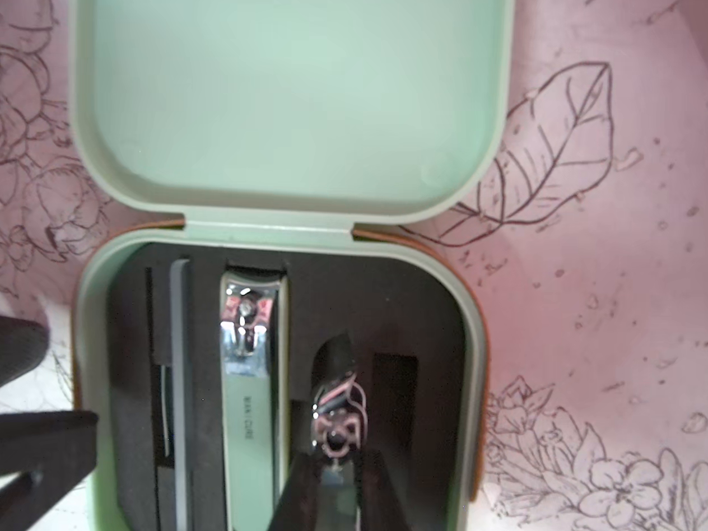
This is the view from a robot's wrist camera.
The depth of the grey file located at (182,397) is 10.3 cm.
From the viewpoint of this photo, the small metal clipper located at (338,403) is 9.5 cm away.
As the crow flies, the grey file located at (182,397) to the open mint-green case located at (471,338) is 7.9 cm.
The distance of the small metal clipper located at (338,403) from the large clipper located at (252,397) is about 2.4 cm.
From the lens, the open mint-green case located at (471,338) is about 9.7 cm away.
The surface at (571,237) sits 10.4 cm from the camera.
